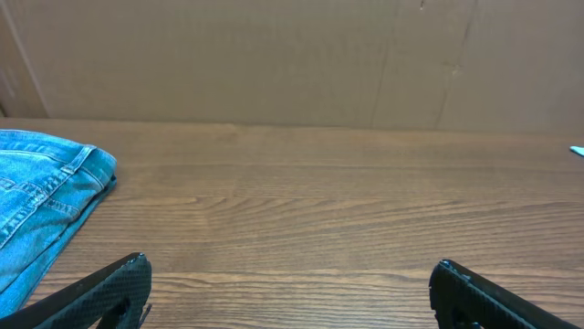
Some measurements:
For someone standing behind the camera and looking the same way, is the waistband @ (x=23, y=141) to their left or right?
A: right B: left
B: left

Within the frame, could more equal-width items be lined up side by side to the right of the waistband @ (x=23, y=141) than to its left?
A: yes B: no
A: yes

